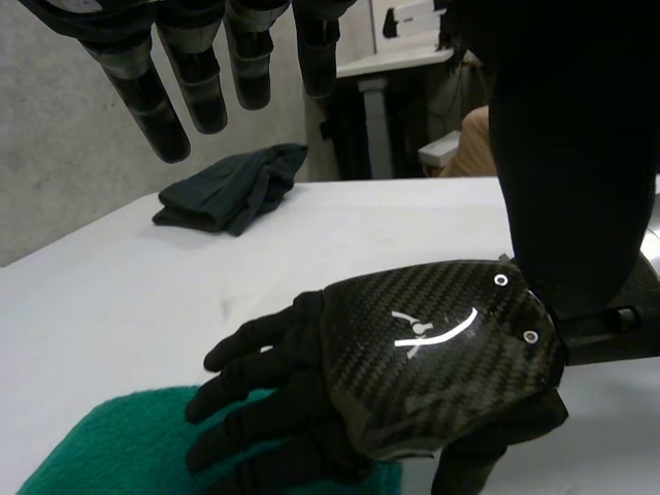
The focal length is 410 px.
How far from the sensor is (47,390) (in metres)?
0.371

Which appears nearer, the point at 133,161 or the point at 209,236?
the point at 209,236

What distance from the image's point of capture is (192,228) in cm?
68.5

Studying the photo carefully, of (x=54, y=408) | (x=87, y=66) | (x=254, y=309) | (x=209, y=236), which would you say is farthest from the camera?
(x=87, y=66)

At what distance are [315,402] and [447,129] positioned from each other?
252.3 cm

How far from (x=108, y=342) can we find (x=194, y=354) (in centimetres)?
11.3

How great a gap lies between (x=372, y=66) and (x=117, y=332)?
1491 millimetres

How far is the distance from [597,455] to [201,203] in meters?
0.573

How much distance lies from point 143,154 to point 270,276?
25.74 inches

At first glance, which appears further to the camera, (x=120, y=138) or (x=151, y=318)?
(x=120, y=138)

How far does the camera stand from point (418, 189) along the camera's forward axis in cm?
67.2

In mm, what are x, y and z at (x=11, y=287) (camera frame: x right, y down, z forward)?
(-484, 55, 608)

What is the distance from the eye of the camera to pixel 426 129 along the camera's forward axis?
246.4cm

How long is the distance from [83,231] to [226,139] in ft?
1.864

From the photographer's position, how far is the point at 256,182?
0.648 meters

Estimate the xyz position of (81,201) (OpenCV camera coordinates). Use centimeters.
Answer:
(-50.9, -10.1, 82.2)

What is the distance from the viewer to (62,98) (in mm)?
778

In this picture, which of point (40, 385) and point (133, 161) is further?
point (133, 161)

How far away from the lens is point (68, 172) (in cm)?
79.3

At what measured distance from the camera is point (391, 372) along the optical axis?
13.6 centimetres

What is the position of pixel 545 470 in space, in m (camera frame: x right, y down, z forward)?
(0.129, 0.132, 0.241)

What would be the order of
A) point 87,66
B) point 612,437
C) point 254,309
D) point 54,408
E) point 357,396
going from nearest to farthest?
point 357,396 < point 612,437 < point 54,408 < point 254,309 < point 87,66

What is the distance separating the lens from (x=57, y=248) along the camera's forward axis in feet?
2.410
